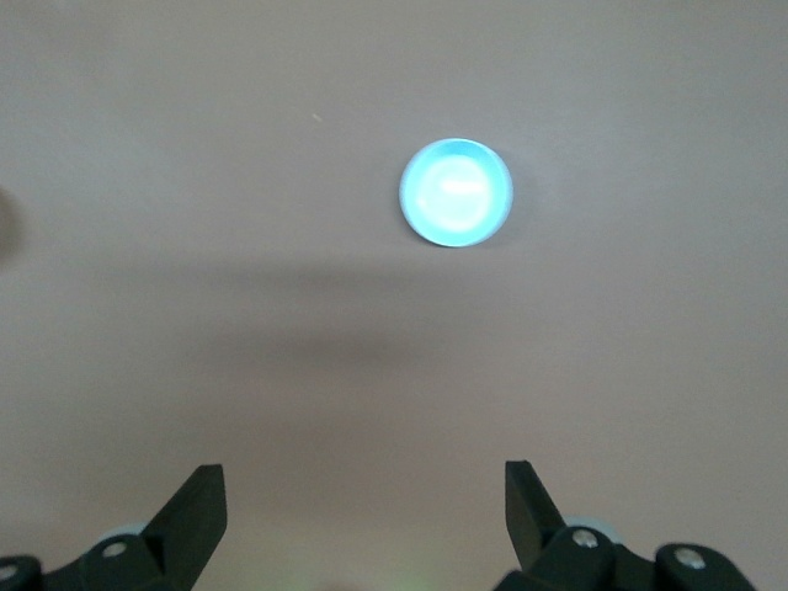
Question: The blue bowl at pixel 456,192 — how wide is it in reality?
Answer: Roughly 13.4 cm

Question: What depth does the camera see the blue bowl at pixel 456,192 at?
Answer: Roughly 57.6 cm

